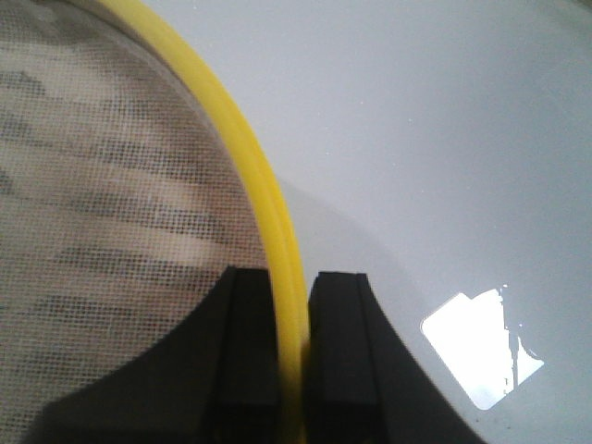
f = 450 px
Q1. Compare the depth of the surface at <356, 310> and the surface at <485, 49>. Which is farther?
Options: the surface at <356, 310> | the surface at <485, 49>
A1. the surface at <485, 49>

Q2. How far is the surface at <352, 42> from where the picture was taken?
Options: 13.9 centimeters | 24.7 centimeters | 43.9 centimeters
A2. 24.7 centimeters

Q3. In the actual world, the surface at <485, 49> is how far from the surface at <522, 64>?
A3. 2.1 centimeters

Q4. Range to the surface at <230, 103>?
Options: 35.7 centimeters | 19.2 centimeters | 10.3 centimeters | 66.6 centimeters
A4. 10.3 centimeters

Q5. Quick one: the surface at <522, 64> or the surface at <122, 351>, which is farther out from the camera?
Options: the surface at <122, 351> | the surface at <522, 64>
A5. the surface at <522, 64>

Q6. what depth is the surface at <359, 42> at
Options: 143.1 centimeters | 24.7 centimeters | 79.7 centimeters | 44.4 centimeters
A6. 24.7 centimeters

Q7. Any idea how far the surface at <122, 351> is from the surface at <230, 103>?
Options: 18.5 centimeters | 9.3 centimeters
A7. 9.3 centimeters

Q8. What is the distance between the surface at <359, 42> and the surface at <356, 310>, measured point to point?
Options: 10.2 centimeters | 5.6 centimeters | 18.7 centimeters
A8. 18.7 centimeters

